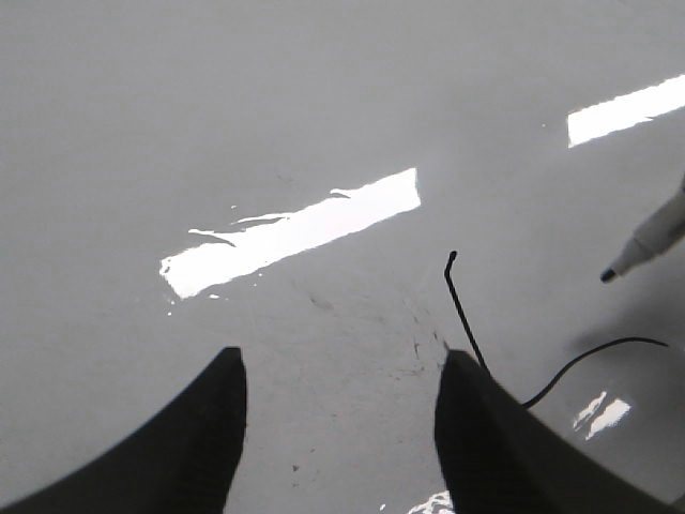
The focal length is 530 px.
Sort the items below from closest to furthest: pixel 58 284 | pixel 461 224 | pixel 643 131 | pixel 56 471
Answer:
1. pixel 56 471
2. pixel 58 284
3. pixel 461 224
4. pixel 643 131

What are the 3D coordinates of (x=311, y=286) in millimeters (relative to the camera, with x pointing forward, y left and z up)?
(257, 15, -25)

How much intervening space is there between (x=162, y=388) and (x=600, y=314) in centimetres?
22.1

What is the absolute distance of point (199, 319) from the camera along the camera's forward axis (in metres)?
0.240

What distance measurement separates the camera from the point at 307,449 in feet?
0.734

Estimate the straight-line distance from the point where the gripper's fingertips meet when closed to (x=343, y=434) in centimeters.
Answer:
12.4

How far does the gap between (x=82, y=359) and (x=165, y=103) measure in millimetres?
141

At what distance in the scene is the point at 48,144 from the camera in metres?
0.266

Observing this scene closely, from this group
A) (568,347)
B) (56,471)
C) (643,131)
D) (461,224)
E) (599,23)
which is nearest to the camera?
(56,471)

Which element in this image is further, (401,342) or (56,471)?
(401,342)

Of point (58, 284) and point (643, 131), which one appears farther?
point (643, 131)

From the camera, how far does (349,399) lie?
0.774 ft

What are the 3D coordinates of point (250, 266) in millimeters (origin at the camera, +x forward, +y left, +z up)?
(256, 45, -15)

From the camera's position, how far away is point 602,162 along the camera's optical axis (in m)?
0.332

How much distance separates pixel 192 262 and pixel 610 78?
1.015 ft

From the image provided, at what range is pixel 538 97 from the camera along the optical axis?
1.140 feet

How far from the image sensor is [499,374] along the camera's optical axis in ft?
0.836

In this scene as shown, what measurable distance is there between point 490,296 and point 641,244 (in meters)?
0.074

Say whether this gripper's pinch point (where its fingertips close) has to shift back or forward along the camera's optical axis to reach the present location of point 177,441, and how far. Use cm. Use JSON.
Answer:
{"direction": "back", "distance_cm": 4.0}

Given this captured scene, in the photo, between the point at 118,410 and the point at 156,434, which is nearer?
the point at 156,434

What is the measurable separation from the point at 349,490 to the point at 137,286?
5.06 inches

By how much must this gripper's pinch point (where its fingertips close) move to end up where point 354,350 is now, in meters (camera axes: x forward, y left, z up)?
(0.130, -0.006, -0.021)

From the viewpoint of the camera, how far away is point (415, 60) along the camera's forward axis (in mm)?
341

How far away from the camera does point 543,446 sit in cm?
7.8

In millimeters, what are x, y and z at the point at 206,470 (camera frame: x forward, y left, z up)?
(84, 22, -37)

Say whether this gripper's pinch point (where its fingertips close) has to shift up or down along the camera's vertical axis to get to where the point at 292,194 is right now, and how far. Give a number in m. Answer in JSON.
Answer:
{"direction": "up", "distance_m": 0.055}

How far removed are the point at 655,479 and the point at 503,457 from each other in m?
0.223
